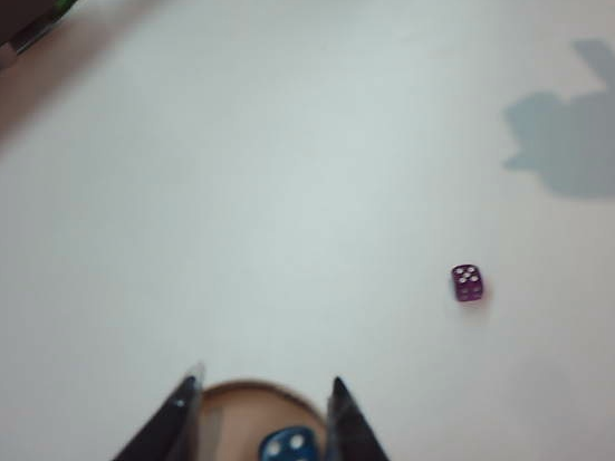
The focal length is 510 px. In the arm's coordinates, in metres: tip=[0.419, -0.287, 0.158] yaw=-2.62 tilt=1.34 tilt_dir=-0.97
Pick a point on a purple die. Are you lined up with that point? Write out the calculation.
Purple die: pixel (467, 277)
Going straight down, the gripper lands at: (289, 432)
Offset right in the image ≈ 0.048 m
Offset up in the image ≈ 0.096 m
Image right, in the arm's axes = (cos(yaw), sin(yaw)) = (cos(-2.62), sin(-2.62)) = (-0.867, -0.498)
Image up, in the arm's axes = (-sin(yaw), cos(yaw)) = (0.498, -0.867)
Move = offset right × image right + offset up × image up = 0.048 × (-0.867, -0.498) + 0.096 × (0.498, -0.867) = (0.006, -0.107) m
Goal = tip + move = (0.419, -0.287) + (0.006, -0.107) = (0.425, -0.394) m
Length of the move = √(0.006² + (-0.107)²) = 0.107 m
Lined up (within 0.02 m)? 0.107 ≥ 0.02, so no
